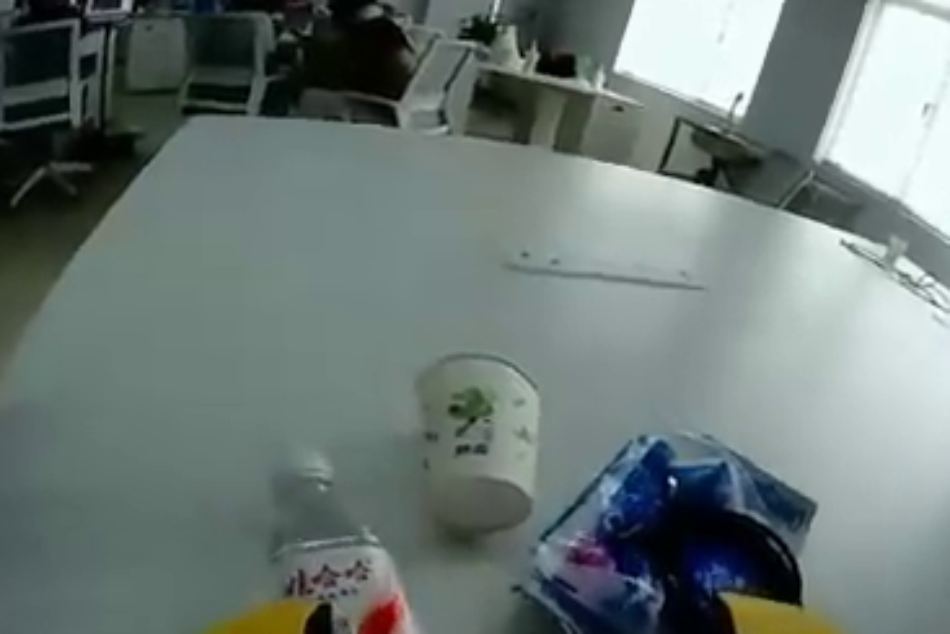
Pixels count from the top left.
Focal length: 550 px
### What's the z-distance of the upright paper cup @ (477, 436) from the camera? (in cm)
26.0 centimeters

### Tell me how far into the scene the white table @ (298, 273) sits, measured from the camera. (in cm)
44.5 centimeters

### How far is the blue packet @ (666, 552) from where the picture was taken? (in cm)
26.4 centimeters

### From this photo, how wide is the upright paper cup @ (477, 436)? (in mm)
59 millimeters

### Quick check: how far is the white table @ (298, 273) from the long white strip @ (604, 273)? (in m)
0.336 meters

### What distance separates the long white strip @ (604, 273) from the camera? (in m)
0.614 meters

